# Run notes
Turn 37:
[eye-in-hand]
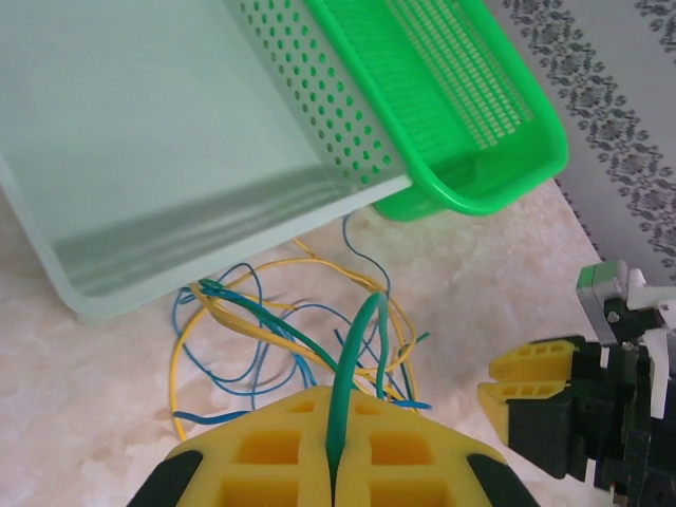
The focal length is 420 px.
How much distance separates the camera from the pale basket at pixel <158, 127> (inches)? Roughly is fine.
13

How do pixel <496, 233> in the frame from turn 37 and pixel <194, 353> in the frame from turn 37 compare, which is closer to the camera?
pixel <194, 353> in the frame from turn 37

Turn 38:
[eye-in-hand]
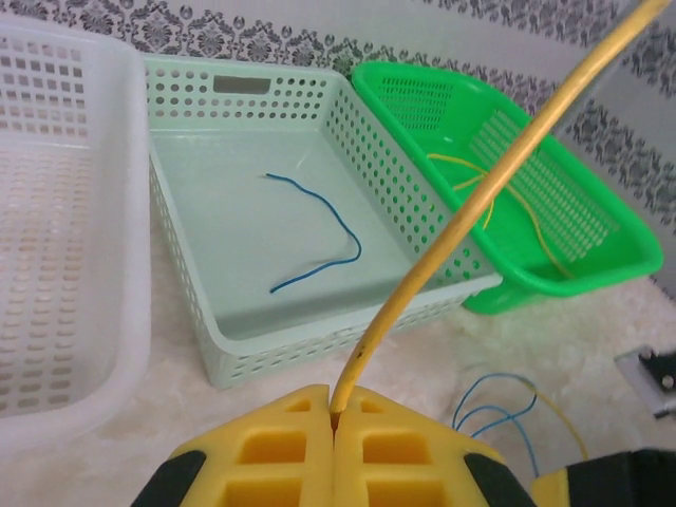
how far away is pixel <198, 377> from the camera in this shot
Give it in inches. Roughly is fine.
12

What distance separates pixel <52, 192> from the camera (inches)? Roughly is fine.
14

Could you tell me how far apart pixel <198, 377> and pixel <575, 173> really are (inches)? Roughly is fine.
20

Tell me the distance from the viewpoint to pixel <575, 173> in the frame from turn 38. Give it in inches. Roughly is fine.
21

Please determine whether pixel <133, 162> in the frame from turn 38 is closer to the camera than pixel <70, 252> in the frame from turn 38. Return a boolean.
True

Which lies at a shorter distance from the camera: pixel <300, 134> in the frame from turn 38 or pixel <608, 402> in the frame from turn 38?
pixel <608, 402> in the frame from turn 38

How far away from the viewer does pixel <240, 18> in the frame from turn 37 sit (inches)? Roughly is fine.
16

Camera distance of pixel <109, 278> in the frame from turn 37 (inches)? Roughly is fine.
10

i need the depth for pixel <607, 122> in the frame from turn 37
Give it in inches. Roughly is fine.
24

